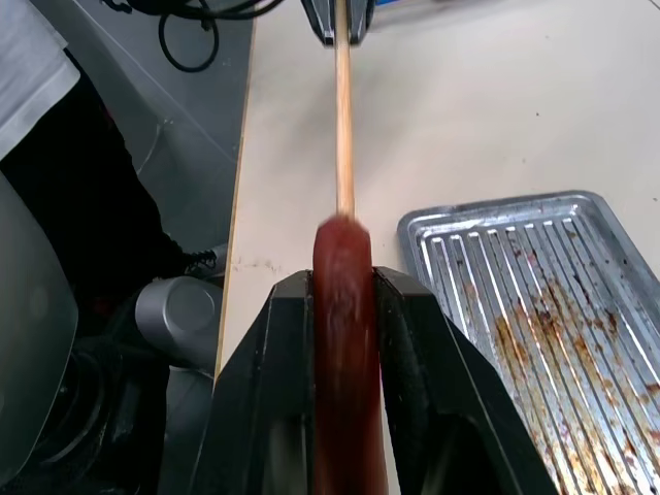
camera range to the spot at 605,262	24.1 centimetres.
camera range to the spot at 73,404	31.9 centimetres.
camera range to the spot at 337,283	8.8 centimetres.
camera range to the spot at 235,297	29.0 centimetres.
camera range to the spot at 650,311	22.1 centimetres.
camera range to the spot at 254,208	33.4 centimetres.
